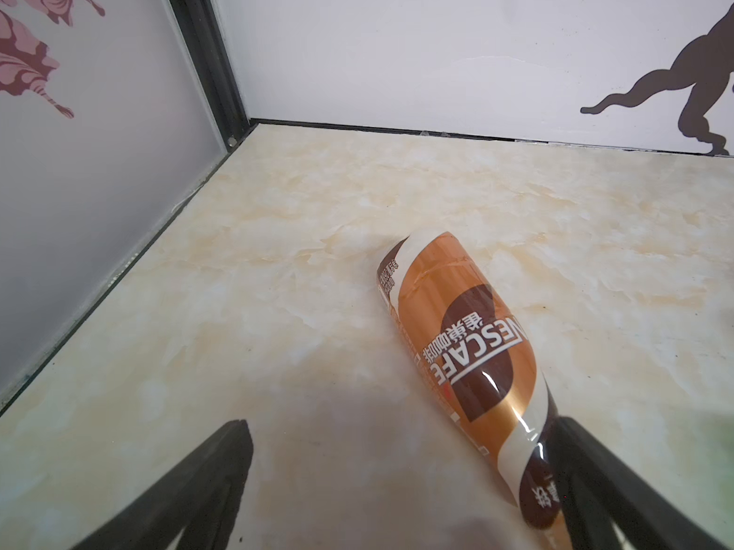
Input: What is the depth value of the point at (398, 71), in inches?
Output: 14.7in
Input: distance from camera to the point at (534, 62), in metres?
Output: 0.338m
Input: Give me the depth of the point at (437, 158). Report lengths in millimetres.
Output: 345mm
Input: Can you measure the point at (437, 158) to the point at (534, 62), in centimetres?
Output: 15.8cm
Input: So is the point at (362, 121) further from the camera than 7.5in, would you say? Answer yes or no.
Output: yes
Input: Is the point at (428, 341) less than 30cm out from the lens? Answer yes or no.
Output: yes
